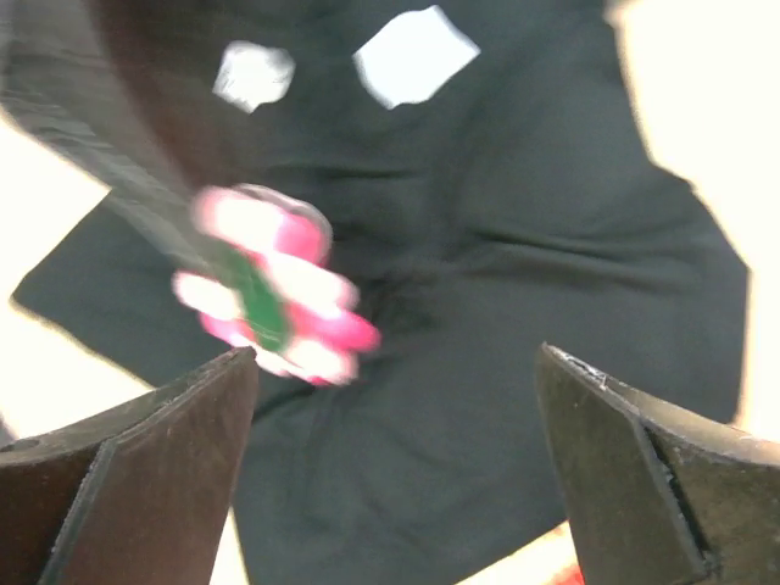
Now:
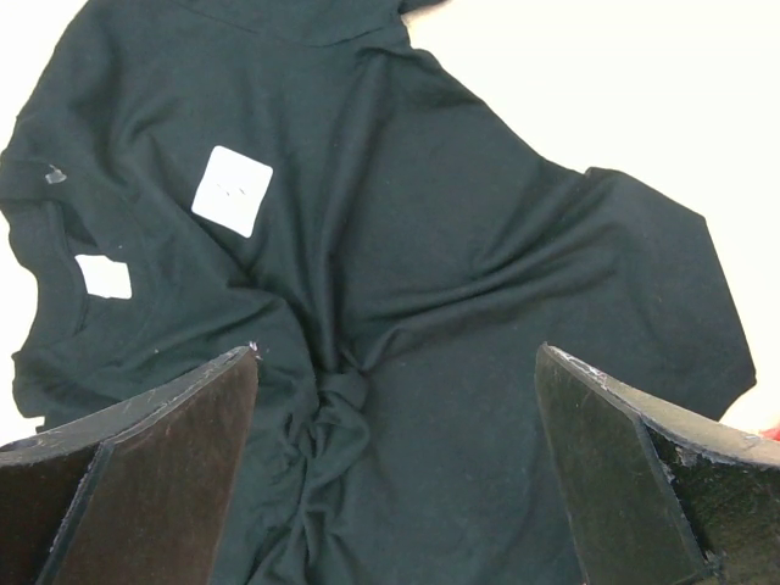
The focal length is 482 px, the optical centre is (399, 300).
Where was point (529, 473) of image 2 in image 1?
[538, 424]
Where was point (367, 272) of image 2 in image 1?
[487, 190]
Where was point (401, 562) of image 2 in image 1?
[399, 460]
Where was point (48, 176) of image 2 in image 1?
out of view
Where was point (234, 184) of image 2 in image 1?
[412, 58]
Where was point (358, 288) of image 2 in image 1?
[475, 200]
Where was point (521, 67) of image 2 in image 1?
[678, 86]
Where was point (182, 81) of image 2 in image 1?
out of view
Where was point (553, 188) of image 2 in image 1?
[664, 193]
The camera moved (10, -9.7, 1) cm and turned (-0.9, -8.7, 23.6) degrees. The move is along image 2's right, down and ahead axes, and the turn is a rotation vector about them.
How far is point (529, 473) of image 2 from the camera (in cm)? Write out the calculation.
Match in image 1: (538, 424)
Lens distortion: small
With the camera's turn undone = (538, 424) rotated by (0.9, 8.7, -23.6) degrees = (659, 338)
Shift in y = 338 − 473 = -135 px
Pixels from centre = 338 − 300 = 38 px
Depth = (focal length × move down − pixels from centre × move ahead) / shift = (482 × (-9.7) − 38 × 1) / (-135) = (-4675.4 − 38) / (-135) = -4713.4 / (-135) = 34.9 cm
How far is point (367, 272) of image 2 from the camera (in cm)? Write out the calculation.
Match in image 1: (487, 190)
Lens distortion: small
With the camera's turn undone = (487, 190) rotated by (0.9, 8.7, -23.6) degrees = (508, 136)
Shift in x = 508 − 367 = 141 px
Pixels from centre = 508 − 399 = 109 px
Depth = (focal length × move right − pixels from centre × move ahead) / shift = (482 × 10 − 109 × 1) / 141 = (4820 − 109) / 141 = 4711 / 141 = 33.4 cm
